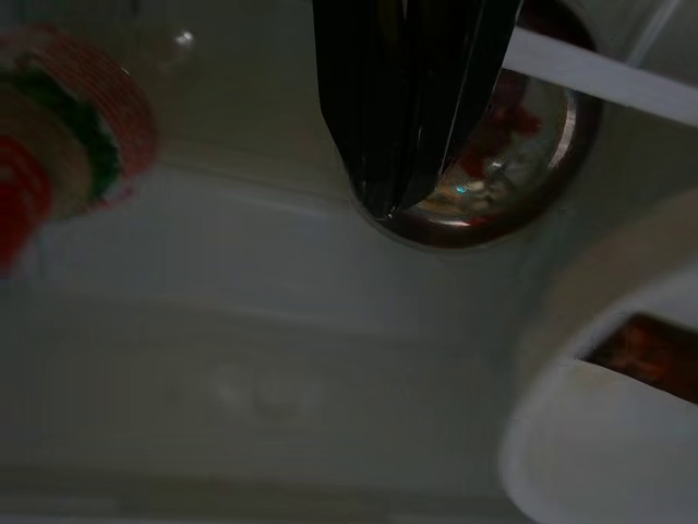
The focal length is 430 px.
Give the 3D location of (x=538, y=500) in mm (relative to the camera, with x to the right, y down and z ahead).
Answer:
(62, 76, 141)

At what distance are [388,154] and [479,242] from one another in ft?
0.82

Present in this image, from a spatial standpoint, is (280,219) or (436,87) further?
(280,219)

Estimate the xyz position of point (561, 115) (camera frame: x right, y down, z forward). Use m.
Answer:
(0.142, -0.104, 0.288)

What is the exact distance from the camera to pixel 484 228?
0.31 meters

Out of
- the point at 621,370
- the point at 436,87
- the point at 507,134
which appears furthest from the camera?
the point at 507,134

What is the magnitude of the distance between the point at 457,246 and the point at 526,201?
0.190 feet

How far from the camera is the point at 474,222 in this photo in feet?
1.03

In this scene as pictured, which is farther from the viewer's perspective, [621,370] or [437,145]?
[621,370]

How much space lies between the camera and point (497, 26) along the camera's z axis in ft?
0.21

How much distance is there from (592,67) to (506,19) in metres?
0.06

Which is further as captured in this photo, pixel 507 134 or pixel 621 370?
pixel 507 134

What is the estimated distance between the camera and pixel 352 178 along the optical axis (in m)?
0.09

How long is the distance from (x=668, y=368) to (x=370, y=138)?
13.1 centimetres

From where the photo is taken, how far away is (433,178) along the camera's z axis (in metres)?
0.09

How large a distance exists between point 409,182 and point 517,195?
252 millimetres

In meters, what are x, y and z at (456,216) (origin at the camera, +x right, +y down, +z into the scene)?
(0.077, -0.038, 0.312)

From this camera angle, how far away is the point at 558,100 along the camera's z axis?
0.937 ft

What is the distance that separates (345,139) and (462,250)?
0.25 m

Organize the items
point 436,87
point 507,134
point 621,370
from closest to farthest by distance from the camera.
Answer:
point 436,87 → point 621,370 → point 507,134

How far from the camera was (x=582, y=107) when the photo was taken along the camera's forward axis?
27.7cm

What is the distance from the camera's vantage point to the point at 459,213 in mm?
312

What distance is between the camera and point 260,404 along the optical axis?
1.063 ft
